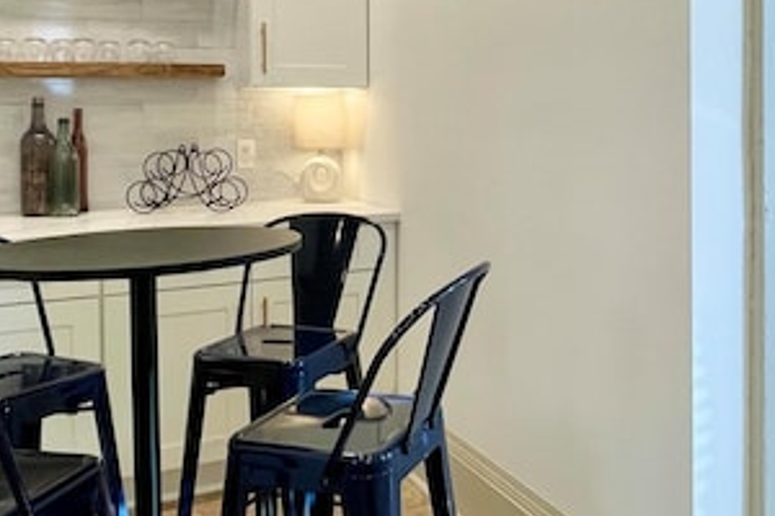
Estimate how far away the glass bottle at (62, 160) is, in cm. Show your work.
Opposite edges: (64, 117), (64, 215)
Physical size ≈ 36.6 cm
Size in the image = 215 − 117 = 98 px
Focal length ≈ 870 px
Depth = focal length × physical size / size in the image = 870 × 36.6 / 98 = 324.9 cm
